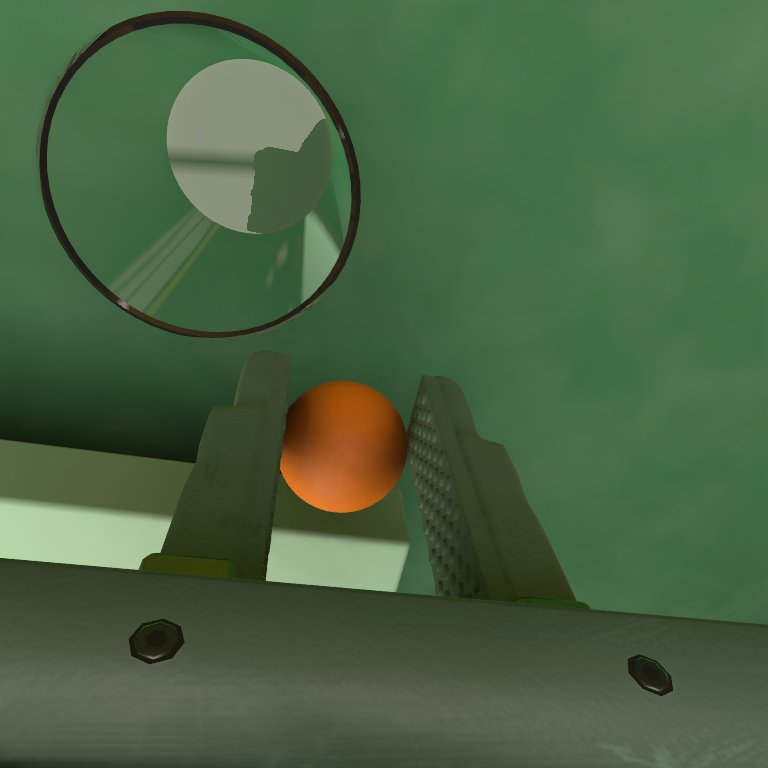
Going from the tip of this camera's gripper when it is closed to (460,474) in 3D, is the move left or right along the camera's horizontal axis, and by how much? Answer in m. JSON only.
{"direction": "right", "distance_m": 0.023}

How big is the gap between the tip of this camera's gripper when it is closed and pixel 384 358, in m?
0.094

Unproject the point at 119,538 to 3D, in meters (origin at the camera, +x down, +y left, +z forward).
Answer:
(0.046, 0.079, 0.177)

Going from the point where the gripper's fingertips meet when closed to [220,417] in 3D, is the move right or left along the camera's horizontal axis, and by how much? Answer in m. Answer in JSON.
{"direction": "left", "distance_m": 0.023}

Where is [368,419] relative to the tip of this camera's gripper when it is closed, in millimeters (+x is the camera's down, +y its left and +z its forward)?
(5, -5, -12)

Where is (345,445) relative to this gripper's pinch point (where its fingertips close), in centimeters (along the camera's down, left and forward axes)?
(1.1, 0.0, -1.6)

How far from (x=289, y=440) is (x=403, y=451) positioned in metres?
0.028

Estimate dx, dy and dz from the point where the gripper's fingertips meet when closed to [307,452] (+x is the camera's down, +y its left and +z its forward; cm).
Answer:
(1.2, 0.9, -1.4)

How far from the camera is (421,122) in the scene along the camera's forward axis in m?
0.205

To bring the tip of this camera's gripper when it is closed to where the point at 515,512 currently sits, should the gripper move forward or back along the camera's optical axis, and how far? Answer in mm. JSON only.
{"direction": "back", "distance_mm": 47}

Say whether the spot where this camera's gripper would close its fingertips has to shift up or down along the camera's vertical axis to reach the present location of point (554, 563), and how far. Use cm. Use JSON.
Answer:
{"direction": "down", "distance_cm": 2.5}

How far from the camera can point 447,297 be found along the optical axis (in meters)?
0.235

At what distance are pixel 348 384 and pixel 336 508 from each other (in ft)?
0.100

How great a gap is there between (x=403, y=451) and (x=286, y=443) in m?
0.029

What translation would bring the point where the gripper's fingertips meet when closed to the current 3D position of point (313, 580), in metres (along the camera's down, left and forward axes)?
(0.060, 0.014, 0.038)

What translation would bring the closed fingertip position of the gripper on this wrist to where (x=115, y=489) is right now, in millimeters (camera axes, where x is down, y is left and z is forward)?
(29, 74, 29)

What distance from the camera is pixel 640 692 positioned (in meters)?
0.061

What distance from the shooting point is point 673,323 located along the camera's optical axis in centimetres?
24.8

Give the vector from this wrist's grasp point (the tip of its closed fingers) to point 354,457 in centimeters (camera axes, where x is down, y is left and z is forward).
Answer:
(1.3, -0.2, -1.5)

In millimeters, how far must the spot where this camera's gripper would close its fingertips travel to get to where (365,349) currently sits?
92
